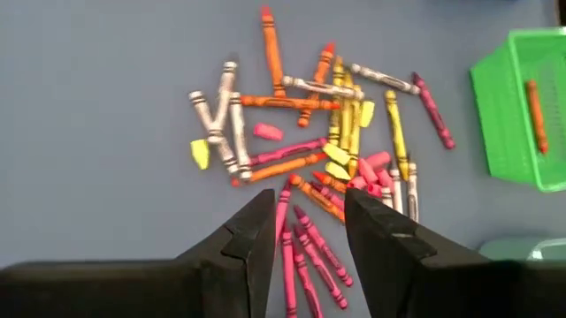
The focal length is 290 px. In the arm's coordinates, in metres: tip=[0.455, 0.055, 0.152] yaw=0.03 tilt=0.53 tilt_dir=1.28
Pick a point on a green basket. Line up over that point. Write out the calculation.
Green basket: at (529, 57)
Spot straight below the gripper: (260, 202)
Gap right in the picture ≈ 0.303 m
Gap up in the picture ≈ 0.164 m
Picture right, in the arm's axes = (cos(yaw), sin(yaw)) = (cos(0.03), sin(0.03)) = (1.000, 0.030)
Picture up, in the arm's axes = (-sin(yaw), cos(yaw)) = (-0.030, 1.000)
Move = gap right * picture right + gap up * picture up = 0.303 * (1.000, 0.030) + 0.164 * (-0.030, 1.000) = (0.298, 0.173) m
Target = tip + move = (0.455, 0.055) + (0.298, 0.173) = (0.753, 0.228) m
Length of the move = sqrt(0.298^2 + 0.173^2) = 0.345 m
Lined up before moving (within 0.02 m)? 0.345 >= 0.02, so no
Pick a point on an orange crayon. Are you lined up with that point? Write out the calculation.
Orange crayon: at (327, 54)
Spot straight below the gripper: (260, 202)
Gap right in the picture ≈ 0.061 m
Gap up in the picture ≈ 0.142 m
Picture right, in the arm's axes = (cos(yaw), sin(yaw)) = (cos(0.03), sin(0.03)) = (1.000, 0.030)
Picture up, in the arm's axes = (-sin(yaw), cos(yaw)) = (-0.030, 1.000)
Move = gap right * picture right + gap up * picture up = 0.061 * (1.000, 0.030) + 0.142 * (-0.030, 1.000) = (0.057, 0.144) m
Target = tip + move = (0.455, 0.055) + (0.057, 0.144) = (0.512, 0.199) m
Length of the move = sqrt(0.057^2 + 0.144^2) = 0.155 m
Lined up (within 0.02 m)? 0.155 >= 0.02, so no
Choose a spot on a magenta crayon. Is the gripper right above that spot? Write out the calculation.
Magenta crayon: at (303, 219)
Spot straight below the gripper: (260, 202)
Gap right in the picture ≈ 0.039 m
Gap up in the picture ≈ -0.015 m
Picture right, in the arm's axes = (cos(yaw), sin(yaw)) = (cos(0.03), sin(0.03)) = (1.000, 0.030)
Picture up, in the arm's axes = (-sin(yaw), cos(yaw)) = (-0.030, 1.000)
Move = gap right * picture right + gap up * picture up = 0.039 * (1.000, 0.030) + (-0.015) * (-0.030, 1.000) = (0.039, -0.014) m
Target = tip + move = (0.455, 0.055) + (0.039, -0.014) = (0.494, 0.041) m
Length of the move = sqrt(0.039^2 + (-0.014)^2) = 0.041 m
Lined up (within 0.02 m)? 0.041 >= 0.02, so no
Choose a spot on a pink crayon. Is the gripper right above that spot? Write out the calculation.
Pink crayon: at (425, 95)
Spot straight below the gripper: (260, 202)
Gap right in the picture ≈ 0.171 m
Gap up in the picture ≈ 0.112 m
Picture right, in the arm's axes = (cos(yaw), sin(yaw)) = (cos(0.03), sin(0.03)) = (1.000, 0.030)
Picture up, in the arm's axes = (-sin(yaw), cos(yaw)) = (-0.030, 1.000)
Move = gap right * picture right + gap up * picture up = 0.171 * (1.000, 0.030) + 0.112 * (-0.030, 1.000) = (0.168, 0.117) m
Target = tip + move = (0.455, 0.055) + (0.168, 0.117) = (0.623, 0.172) m
Length of the move = sqrt(0.168^2 + 0.117^2) = 0.205 m
Lined up (within 0.02 m)? 0.205 >= 0.02, so no
